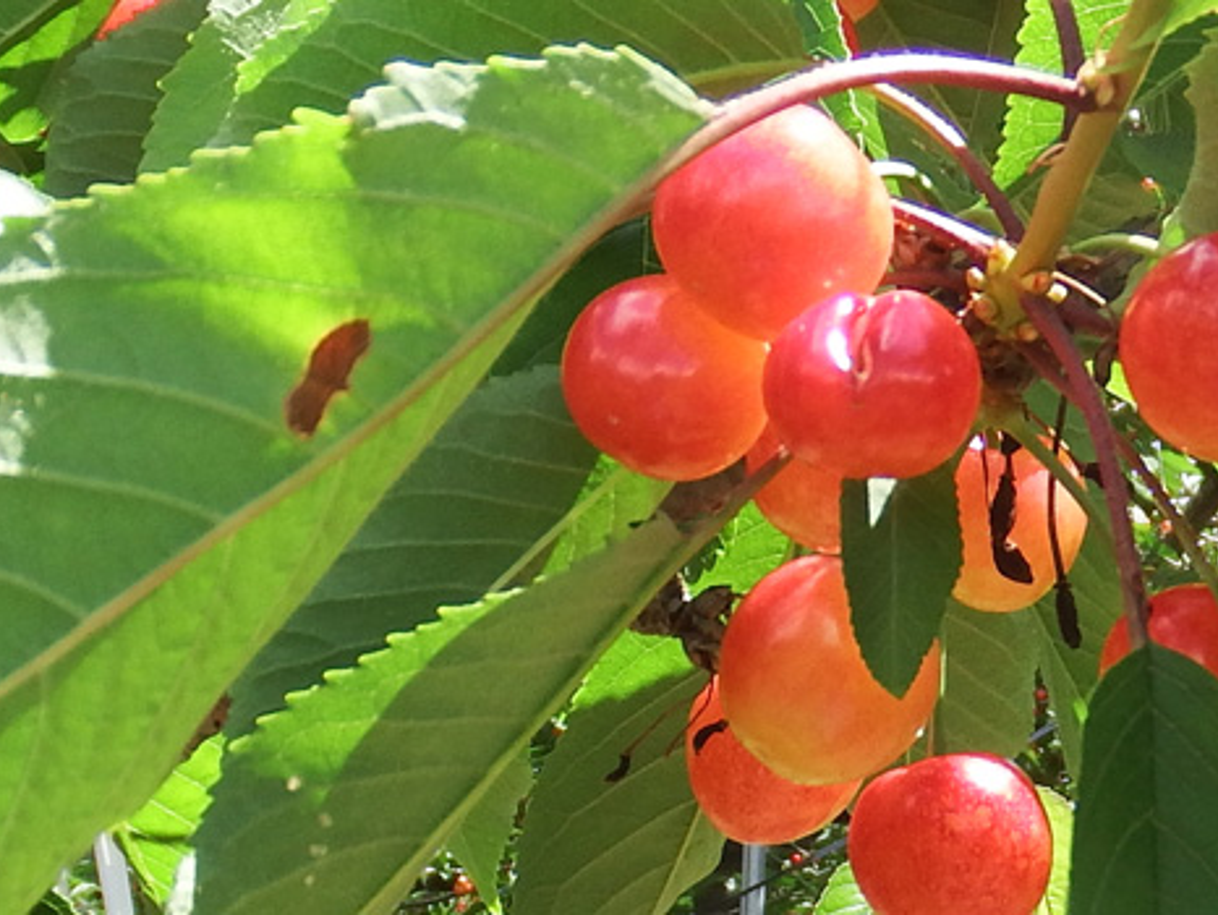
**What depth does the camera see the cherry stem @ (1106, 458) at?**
I'd estimate 9.4 in.

